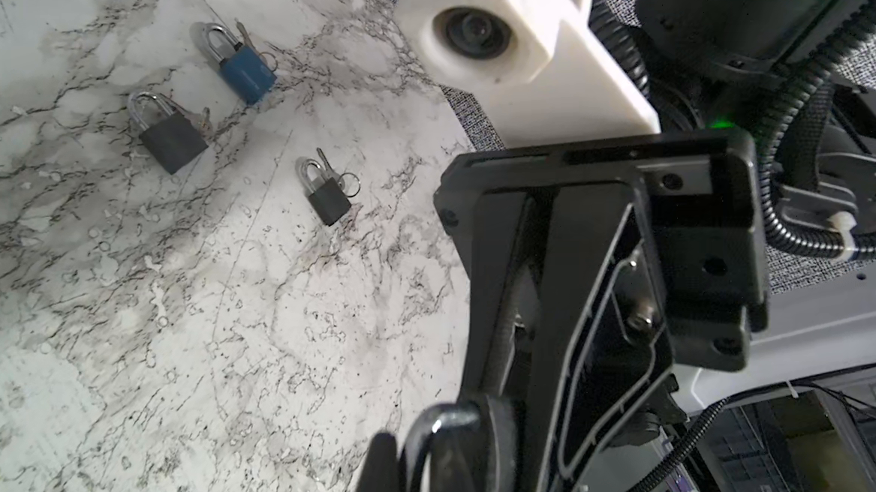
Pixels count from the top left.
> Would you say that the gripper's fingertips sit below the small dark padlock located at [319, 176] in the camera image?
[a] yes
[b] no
a
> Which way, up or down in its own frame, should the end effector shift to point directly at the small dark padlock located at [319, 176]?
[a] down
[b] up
a
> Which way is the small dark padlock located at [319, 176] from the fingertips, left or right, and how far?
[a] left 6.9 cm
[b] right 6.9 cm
a
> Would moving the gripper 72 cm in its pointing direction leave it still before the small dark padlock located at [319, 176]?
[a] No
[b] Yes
a
